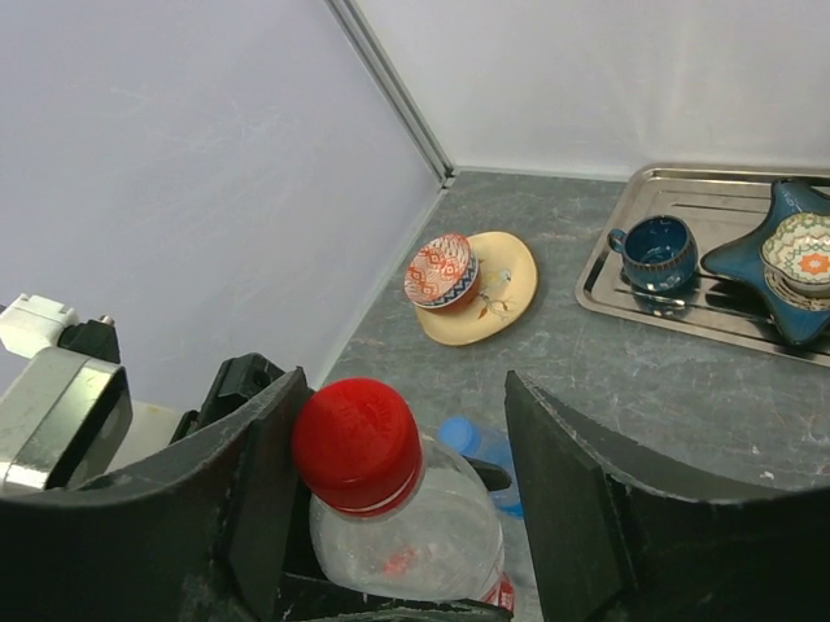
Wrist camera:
<question>How is the dark blue cup positioned relative to the camera? Give its x, y, z in inches, where the axes are x forward, y left, z up.</question>
<answer>(25.1, -12.2, 3.1)</answer>
<question>xyz of the blue bottle relative to the camera, in inches, axes x forward, y left, z up.</question>
<answer>(17.0, -2.5, -4.4)</answer>
